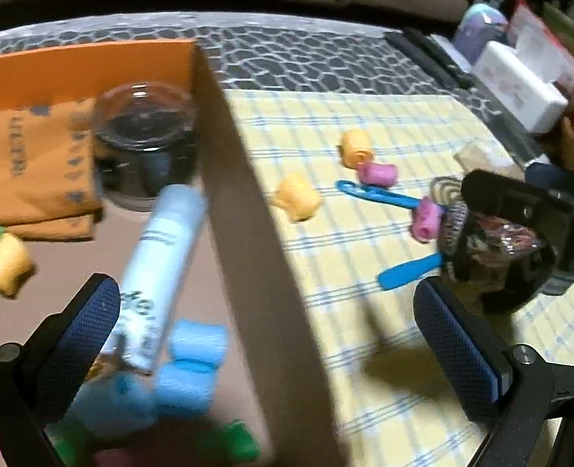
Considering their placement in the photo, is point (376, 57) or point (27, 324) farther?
point (376, 57)

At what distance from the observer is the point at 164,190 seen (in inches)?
8.88

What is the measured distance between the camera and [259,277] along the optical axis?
0.18 meters

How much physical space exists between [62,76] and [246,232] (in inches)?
7.30

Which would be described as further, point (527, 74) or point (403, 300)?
point (527, 74)

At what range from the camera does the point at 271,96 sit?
36.7 centimetres

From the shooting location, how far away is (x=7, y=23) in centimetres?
61.9

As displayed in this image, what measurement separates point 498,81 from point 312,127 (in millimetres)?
391

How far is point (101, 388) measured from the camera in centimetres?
15.1

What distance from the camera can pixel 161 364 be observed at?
7.42 inches

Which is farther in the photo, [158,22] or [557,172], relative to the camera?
[158,22]

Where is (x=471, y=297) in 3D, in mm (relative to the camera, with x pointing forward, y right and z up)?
(275, 158, -60)

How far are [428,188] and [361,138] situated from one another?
94mm

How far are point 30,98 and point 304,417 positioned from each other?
11.14 inches

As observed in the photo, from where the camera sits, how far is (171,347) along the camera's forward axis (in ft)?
0.60

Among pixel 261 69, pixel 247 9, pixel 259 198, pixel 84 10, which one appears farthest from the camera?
pixel 247 9

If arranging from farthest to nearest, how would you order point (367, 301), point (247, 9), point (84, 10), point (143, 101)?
point (247, 9), point (84, 10), point (367, 301), point (143, 101)

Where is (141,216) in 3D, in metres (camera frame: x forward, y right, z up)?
(0.242, -0.105, 0.010)

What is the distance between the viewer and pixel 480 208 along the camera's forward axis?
0.14 m

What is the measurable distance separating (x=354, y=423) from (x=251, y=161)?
0.17 m

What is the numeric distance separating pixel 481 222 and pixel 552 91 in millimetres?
376

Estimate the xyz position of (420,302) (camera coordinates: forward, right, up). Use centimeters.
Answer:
(10.8, 4.3, -2.3)

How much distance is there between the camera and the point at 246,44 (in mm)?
428
